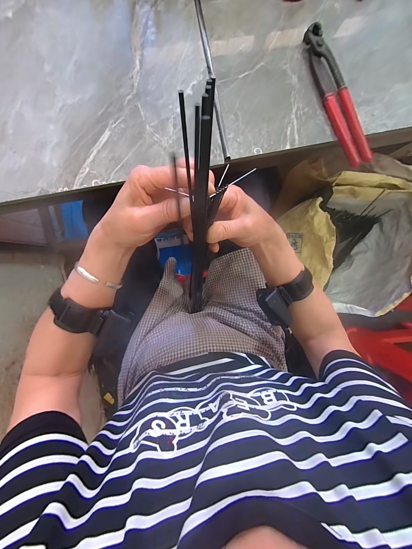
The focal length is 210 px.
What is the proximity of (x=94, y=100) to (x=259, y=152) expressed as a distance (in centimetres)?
24.6

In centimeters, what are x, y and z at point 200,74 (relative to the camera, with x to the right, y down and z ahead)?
(-0.8, -29.0, 30.3)

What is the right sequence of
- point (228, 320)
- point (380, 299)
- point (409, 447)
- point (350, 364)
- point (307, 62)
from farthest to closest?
point (380, 299)
point (228, 320)
point (307, 62)
point (350, 364)
point (409, 447)

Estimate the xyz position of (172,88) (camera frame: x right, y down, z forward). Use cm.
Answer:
(-4.8, -26.9, 30.2)

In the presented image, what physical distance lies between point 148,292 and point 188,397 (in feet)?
0.883

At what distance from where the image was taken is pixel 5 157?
290 millimetres

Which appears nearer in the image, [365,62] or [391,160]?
[365,62]

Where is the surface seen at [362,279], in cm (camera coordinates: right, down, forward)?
(46.3, 1.5, 62.1)

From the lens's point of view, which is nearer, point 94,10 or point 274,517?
point 274,517

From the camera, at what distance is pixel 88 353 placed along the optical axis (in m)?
0.285

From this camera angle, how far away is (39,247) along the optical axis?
2.583ft

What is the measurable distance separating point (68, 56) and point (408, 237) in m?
0.771

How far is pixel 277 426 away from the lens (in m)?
0.202

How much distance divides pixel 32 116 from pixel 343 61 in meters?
0.457

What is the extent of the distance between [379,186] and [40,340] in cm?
72.7

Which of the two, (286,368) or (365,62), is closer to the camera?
(365,62)

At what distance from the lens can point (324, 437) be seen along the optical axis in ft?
0.624

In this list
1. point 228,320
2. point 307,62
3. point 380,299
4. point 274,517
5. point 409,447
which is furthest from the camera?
point 380,299

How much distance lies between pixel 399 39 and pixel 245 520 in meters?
0.610

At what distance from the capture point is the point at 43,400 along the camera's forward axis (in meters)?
0.235

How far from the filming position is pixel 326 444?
182mm

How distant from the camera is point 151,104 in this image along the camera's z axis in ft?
0.987

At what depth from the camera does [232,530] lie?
0.132 meters
